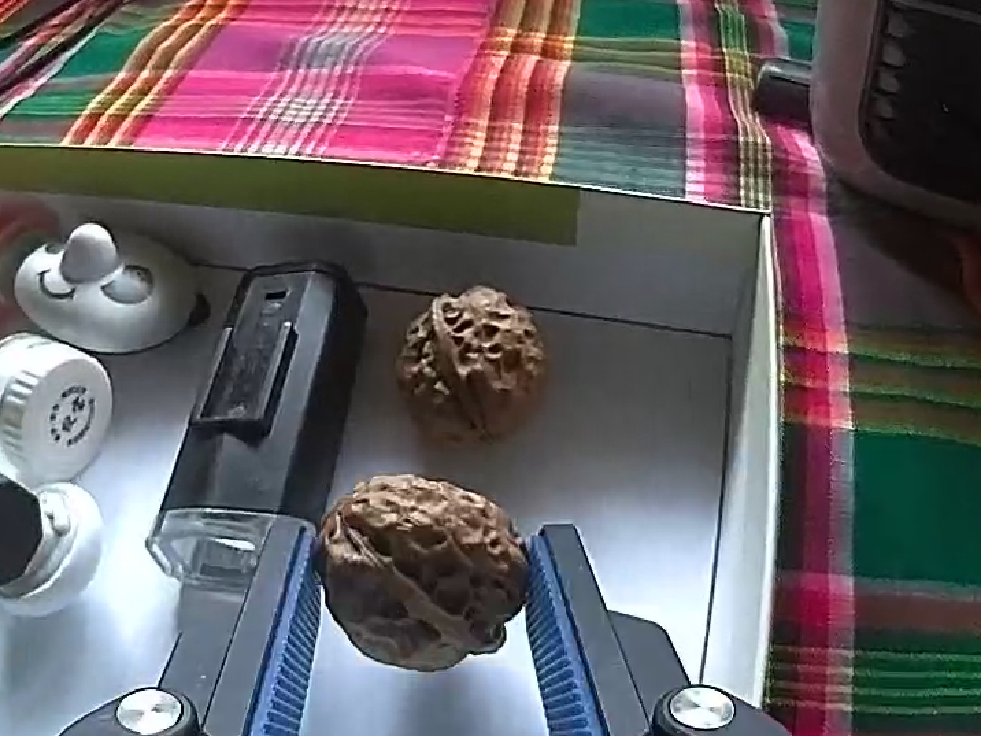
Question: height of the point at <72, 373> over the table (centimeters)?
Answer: 2.1

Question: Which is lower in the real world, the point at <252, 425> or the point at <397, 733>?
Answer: point at <397, 733>

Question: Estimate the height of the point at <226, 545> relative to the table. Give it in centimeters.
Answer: 1.8

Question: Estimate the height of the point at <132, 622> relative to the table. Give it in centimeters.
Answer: 0.0

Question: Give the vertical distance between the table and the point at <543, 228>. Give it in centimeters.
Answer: 2.5

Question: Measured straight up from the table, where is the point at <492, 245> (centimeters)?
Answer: 1.9

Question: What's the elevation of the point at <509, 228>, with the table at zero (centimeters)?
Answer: 2.4

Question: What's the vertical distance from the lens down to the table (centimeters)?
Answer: 13.5

